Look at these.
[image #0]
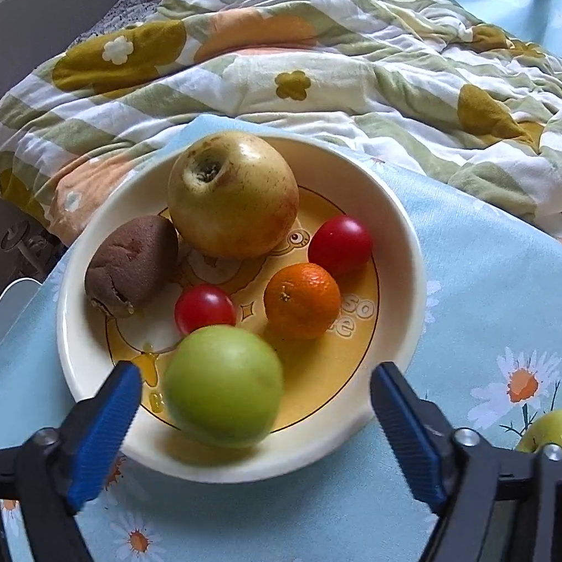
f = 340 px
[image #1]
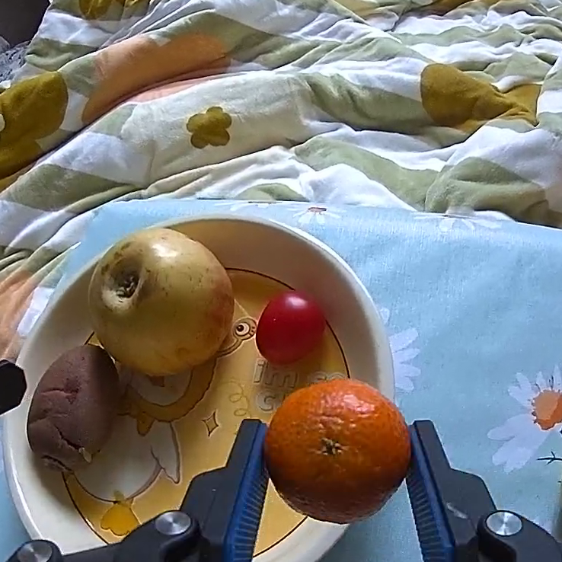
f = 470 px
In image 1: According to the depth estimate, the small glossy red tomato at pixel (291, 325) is 212 millimetres from the camera.
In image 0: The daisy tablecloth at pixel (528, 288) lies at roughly 159 millimetres from the camera.
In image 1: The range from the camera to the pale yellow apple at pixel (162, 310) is 191 millimetres.
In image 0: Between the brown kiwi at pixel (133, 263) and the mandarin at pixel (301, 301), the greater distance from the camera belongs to the brown kiwi.
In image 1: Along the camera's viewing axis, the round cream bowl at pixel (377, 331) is 197 millimetres out.
